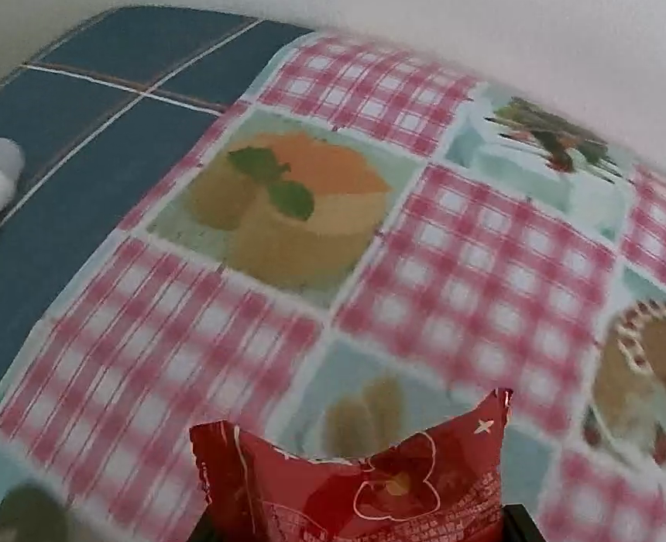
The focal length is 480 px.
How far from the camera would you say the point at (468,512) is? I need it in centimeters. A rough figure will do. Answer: About 8 cm
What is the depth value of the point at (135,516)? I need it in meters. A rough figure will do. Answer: About 0.16 m
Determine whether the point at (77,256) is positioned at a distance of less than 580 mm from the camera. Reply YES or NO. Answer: YES
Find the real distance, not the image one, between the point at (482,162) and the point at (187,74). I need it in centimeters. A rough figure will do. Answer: About 23 cm
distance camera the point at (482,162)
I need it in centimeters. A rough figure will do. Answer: About 27 cm
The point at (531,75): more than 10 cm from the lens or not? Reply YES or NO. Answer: YES
